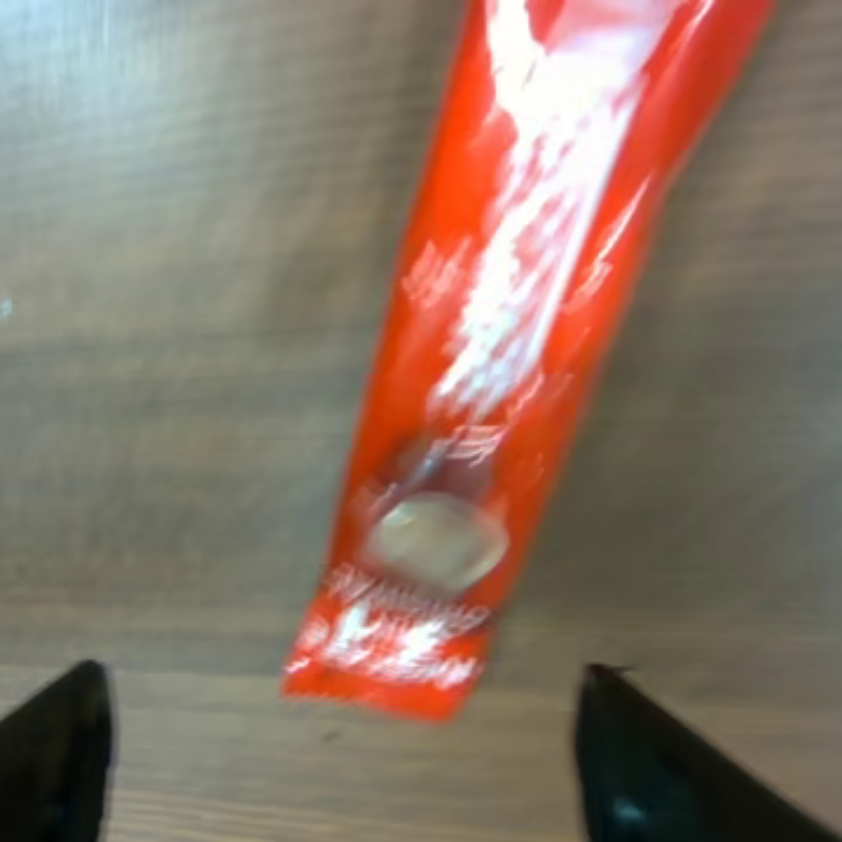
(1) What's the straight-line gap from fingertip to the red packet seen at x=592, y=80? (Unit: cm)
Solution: Roughly 7.6 centimetres.
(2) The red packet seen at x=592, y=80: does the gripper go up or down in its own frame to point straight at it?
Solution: Up.
